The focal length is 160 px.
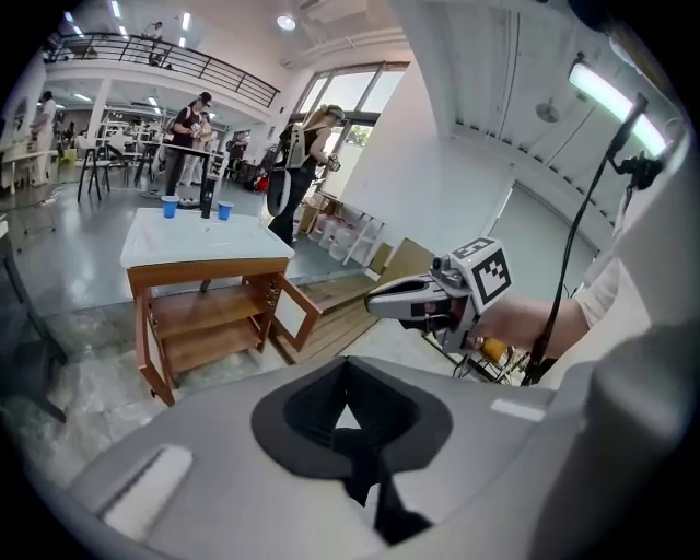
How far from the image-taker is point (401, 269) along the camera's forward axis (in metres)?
2.380

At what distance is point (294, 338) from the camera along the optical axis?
2.367ft

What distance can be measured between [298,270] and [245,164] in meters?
4.649

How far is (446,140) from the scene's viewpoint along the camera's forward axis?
176.9cm

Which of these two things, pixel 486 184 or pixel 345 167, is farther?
pixel 345 167

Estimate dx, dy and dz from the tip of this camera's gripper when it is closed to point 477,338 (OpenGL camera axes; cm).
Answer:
(18.9, -3.8, -9.4)

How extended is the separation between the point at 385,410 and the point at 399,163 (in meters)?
2.909

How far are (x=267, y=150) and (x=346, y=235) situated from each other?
13.070 ft

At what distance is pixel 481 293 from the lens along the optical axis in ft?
0.524

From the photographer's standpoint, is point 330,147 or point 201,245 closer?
point 201,245

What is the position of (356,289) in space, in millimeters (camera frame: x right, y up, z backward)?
(104, -134, -1993)

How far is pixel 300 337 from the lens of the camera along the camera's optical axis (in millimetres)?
697

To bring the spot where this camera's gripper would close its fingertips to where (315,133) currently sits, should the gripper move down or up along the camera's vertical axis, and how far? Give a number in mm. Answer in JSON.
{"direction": "up", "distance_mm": 1397}

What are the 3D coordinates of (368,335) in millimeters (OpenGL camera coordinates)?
(217, -599, -1673)

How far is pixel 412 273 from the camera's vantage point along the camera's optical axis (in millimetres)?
2305

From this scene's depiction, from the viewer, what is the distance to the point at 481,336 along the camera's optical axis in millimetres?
198

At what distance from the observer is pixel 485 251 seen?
0.512ft

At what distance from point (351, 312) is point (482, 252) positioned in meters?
1.609

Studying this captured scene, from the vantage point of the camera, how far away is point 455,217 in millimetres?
1922

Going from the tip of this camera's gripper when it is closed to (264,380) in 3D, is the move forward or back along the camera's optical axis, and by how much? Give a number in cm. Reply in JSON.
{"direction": "back", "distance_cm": 4.0}

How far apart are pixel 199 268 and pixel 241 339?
0.635m

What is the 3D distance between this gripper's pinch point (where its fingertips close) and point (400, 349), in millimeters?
1856

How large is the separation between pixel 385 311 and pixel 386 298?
0.056 feet

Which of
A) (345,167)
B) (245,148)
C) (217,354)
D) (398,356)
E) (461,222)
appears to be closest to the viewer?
(217,354)

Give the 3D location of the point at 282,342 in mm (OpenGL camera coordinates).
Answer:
(-441, -442, -1042)

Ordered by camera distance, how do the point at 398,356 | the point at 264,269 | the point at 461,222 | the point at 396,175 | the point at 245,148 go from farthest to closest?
the point at 245,148 → the point at 396,175 → the point at 461,222 → the point at 398,356 → the point at 264,269

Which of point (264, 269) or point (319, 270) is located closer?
point (264, 269)
